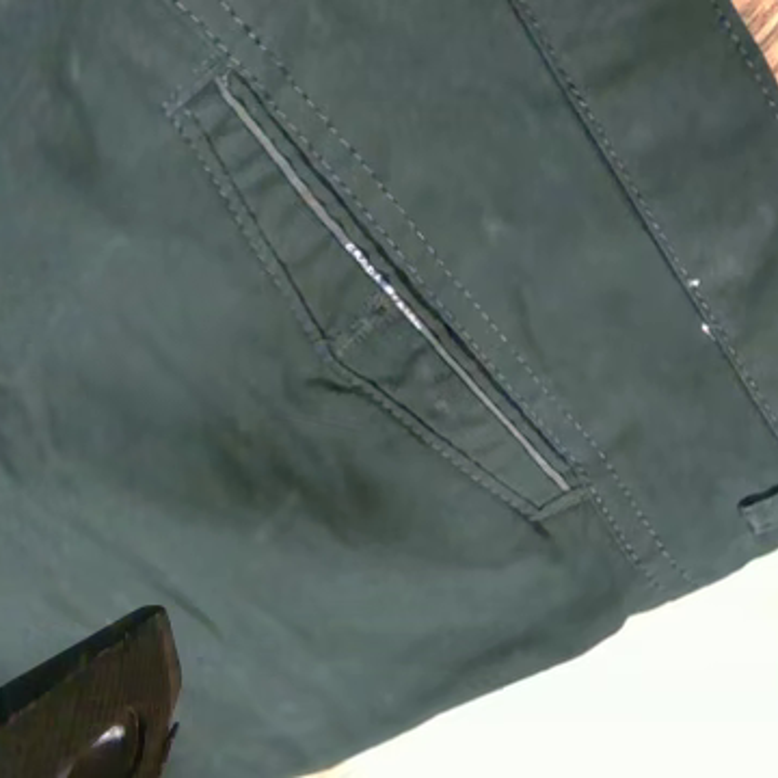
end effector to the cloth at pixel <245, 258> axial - 0.10 m
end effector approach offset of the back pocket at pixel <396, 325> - 0.10 m
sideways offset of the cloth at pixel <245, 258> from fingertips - left by 0.06 m
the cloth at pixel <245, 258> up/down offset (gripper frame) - up by 0.03 m
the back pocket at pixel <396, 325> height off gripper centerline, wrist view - up by 0.01 m
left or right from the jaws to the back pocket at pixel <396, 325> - left
